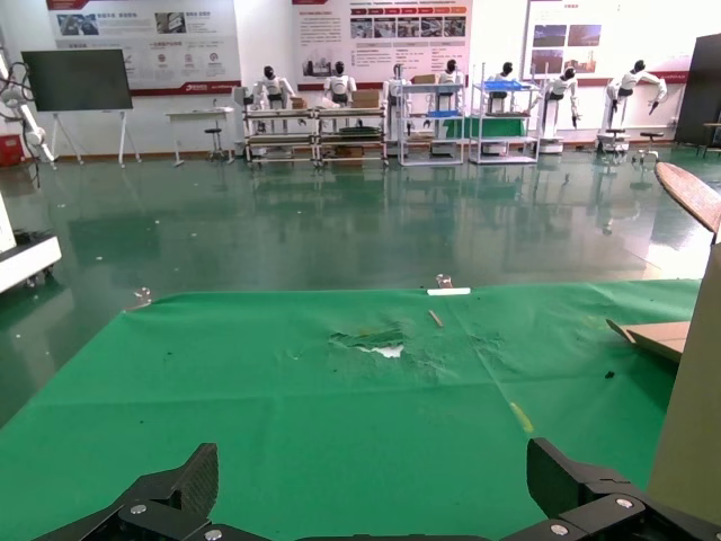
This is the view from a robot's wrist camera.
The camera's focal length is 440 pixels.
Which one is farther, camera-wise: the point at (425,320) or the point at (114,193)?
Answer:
The more distant is the point at (114,193).
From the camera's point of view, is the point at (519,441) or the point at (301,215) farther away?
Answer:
The point at (301,215) is further.
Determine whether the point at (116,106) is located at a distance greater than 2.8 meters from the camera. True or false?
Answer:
True.
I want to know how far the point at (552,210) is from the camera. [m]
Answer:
The depth is 3.54 meters.
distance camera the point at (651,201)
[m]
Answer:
About 3.68 meters from the camera.
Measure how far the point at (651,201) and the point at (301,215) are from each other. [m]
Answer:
Straight line: 2.93 meters.
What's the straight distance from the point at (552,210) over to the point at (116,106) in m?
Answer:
Estimated: 5.11 meters.
